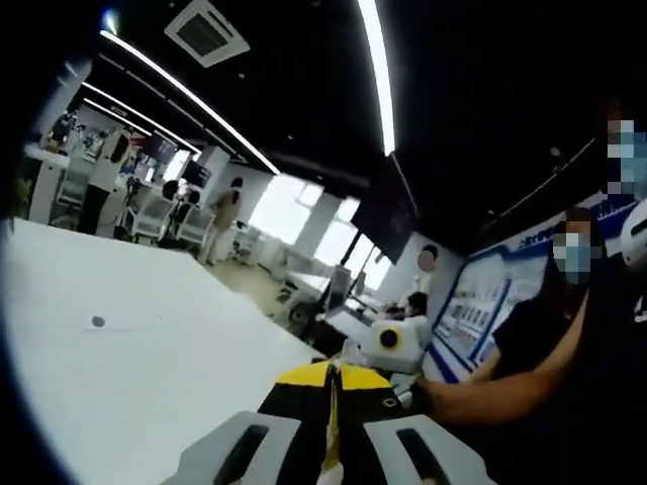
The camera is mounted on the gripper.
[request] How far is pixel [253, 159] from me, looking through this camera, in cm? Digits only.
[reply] 516.0
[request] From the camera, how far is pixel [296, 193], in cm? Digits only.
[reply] 516.0
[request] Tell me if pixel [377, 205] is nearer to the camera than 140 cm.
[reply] yes
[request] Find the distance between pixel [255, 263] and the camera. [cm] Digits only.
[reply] 486.3
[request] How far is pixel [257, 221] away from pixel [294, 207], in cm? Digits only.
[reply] 104.7
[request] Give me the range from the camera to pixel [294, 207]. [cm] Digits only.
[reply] 511.4
